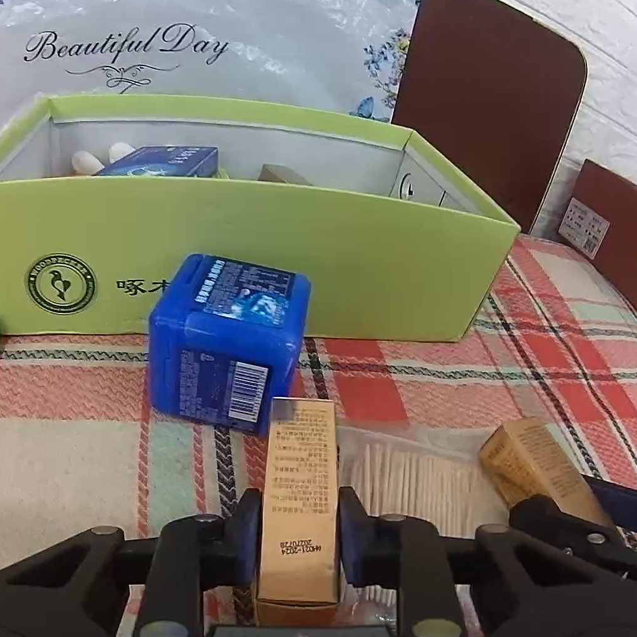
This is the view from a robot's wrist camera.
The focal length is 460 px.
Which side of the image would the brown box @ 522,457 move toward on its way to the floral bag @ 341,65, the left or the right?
left
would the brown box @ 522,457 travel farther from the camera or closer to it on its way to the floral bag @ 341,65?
farther
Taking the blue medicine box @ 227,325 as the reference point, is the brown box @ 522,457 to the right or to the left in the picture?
right
